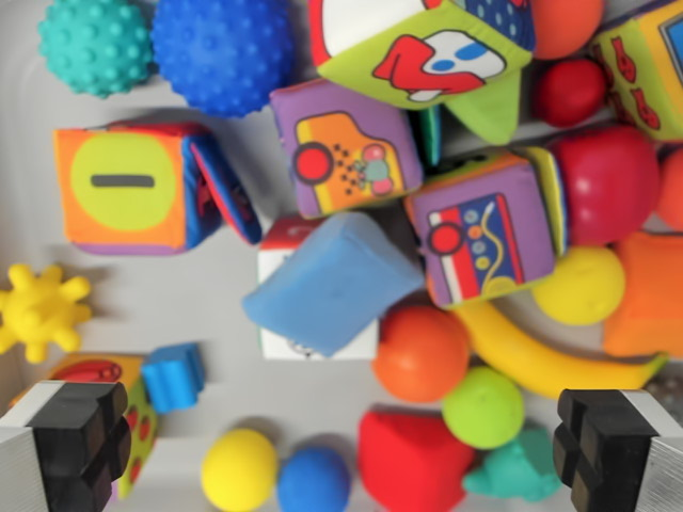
Please compare the point at (569, 328) and the point at (569, 290) and say which is nearer to the camera.
Answer: the point at (569, 290)
The point at (224, 100) is it farther from camera than the point at (22, 126)? Write 1 for yes and 0 for no.
Answer: 0
Is the point at (646, 232) less than 20 cm out from the lens? Write 1 for yes and 0 for no.
Answer: 0
How far into the scene is the point at (259, 43), counting from the camera?
Answer: around 31.9 cm
So how far away from us is the point at (20, 219) in this picture?
Answer: around 42.1 cm
